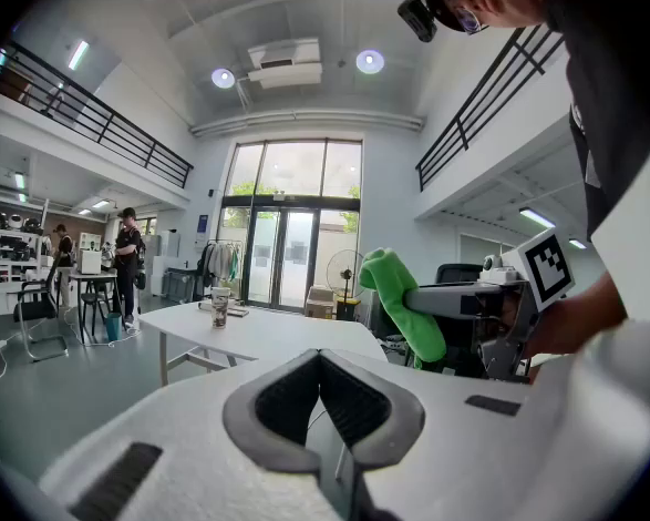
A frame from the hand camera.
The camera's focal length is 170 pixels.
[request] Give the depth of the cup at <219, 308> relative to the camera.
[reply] about 65.2 cm
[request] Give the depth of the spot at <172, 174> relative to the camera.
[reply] about 310.4 cm
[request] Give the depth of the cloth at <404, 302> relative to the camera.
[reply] about 18.3 cm
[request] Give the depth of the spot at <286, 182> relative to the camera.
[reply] about 387.4 cm
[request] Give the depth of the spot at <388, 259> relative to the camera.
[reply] about 17.6 cm
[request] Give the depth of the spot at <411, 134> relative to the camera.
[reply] about 351.4 cm
